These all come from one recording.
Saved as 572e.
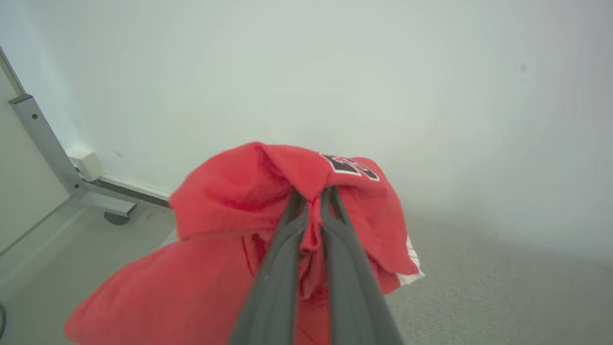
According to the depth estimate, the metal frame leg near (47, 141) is 60 cm from the camera.
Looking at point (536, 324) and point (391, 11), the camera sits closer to point (536, 324).
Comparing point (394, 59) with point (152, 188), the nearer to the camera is point (394, 59).
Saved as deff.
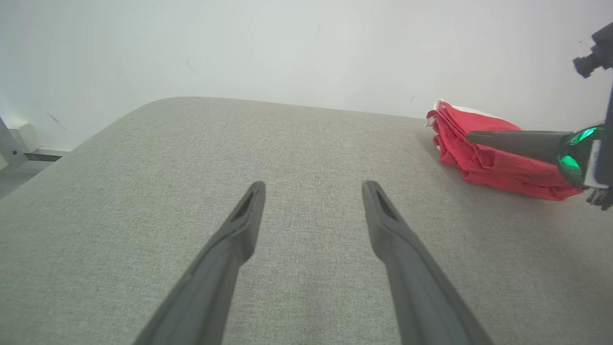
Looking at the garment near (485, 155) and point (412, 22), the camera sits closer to the garment near (485, 155).
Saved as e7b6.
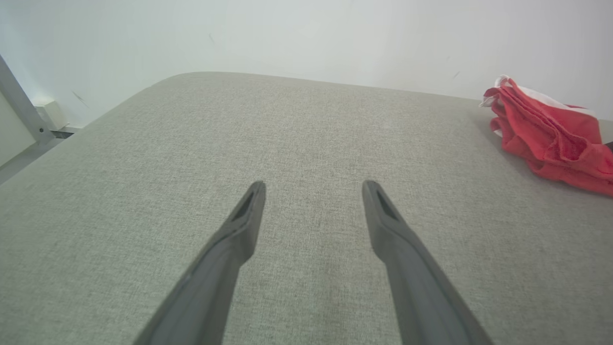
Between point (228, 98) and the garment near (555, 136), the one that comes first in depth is the garment near (555, 136).
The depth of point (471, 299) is 15 cm.
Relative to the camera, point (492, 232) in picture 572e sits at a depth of 52 cm.
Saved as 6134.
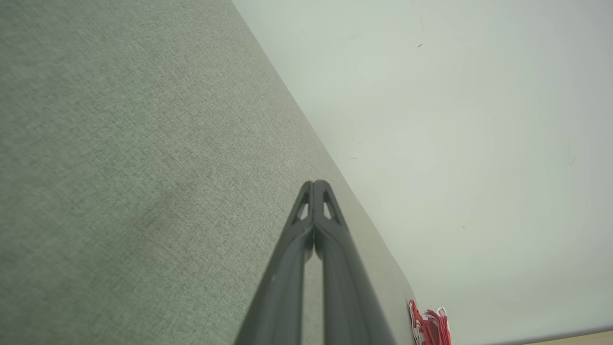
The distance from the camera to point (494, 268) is 81 cm.
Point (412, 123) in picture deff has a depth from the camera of 46 cm.
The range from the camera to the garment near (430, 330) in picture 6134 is 49 cm.
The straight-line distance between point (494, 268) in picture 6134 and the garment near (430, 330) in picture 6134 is 51 cm.
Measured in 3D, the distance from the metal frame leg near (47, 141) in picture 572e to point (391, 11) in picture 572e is 85 cm.
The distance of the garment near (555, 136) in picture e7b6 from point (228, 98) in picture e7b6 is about 38 cm.
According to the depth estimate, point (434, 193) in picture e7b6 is 21 cm from the camera.
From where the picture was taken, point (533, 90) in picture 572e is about 36 cm away.
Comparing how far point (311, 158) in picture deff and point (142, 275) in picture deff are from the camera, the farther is point (311, 158) in picture deff.
